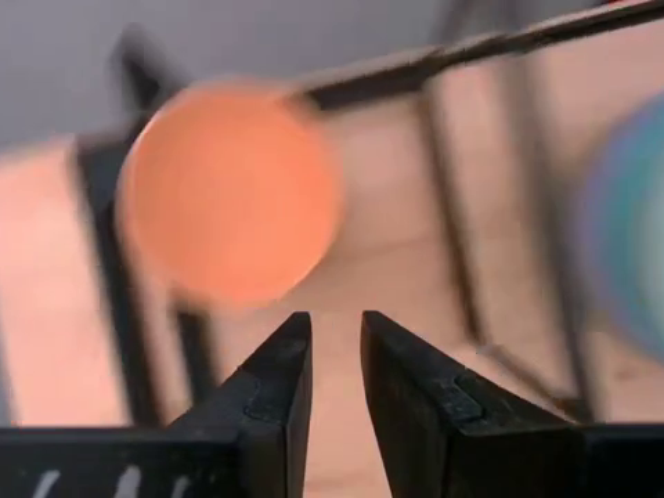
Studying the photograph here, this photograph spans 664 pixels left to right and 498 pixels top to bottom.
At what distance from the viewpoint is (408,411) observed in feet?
0.24

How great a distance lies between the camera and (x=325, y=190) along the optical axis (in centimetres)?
28.0

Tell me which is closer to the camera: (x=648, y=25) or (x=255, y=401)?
(x=255, y=401)

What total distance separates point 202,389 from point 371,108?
258 millimetres

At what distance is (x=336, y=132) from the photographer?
358 millimetres

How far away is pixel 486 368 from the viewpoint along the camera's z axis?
1.150ft

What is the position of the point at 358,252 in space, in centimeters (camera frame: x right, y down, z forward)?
(2.1, 0.3, 35.5)

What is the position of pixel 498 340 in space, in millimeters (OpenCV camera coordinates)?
(111, 62, 307)

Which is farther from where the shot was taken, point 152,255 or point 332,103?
point 332,103

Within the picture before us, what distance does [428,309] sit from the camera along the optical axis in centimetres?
35.2

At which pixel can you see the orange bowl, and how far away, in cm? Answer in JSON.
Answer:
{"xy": [230, 192], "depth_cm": 30.9}

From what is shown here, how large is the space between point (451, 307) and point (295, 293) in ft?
0.40

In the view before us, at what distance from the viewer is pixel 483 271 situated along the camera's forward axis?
30.7cm

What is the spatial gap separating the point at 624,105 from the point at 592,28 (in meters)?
0.06

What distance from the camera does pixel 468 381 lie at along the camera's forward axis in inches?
2.75

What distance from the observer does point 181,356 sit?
13.54 inches

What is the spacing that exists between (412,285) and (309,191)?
11.9 centimetres

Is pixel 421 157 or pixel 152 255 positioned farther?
pixel 421 157
